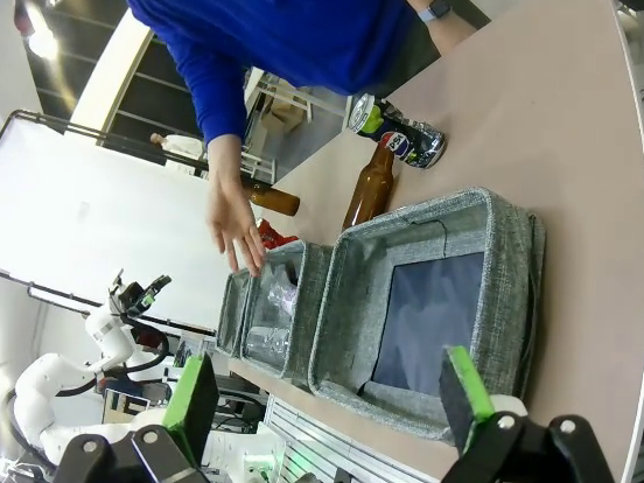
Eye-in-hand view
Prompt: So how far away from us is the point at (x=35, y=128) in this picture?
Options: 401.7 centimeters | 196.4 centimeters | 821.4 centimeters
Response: 196.4 centimeters

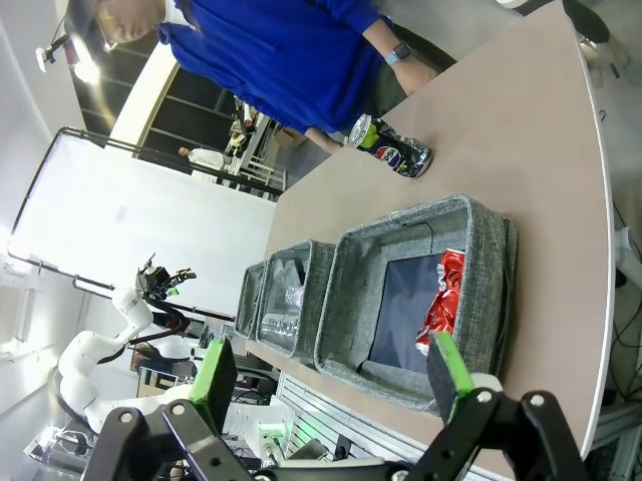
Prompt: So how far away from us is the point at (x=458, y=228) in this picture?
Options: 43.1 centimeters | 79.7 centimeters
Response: 43.1 centimeters

